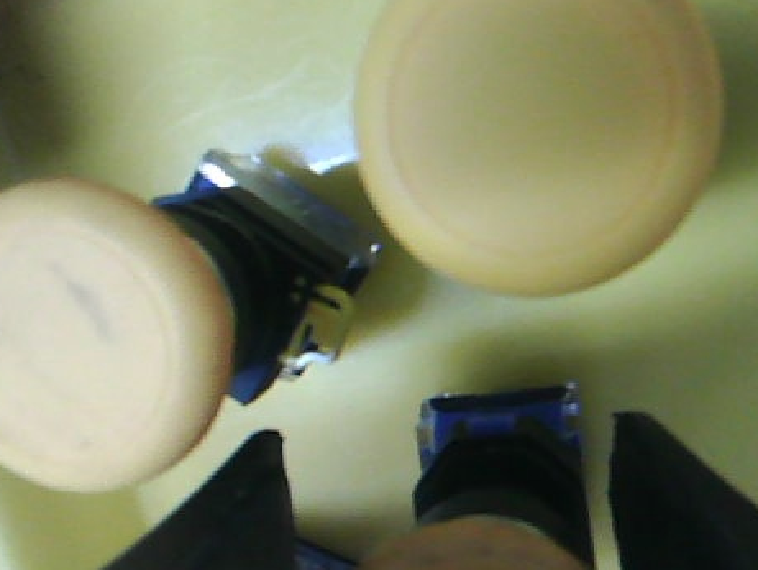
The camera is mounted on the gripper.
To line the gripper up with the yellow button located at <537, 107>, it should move 7 mm right and 57 mm up.
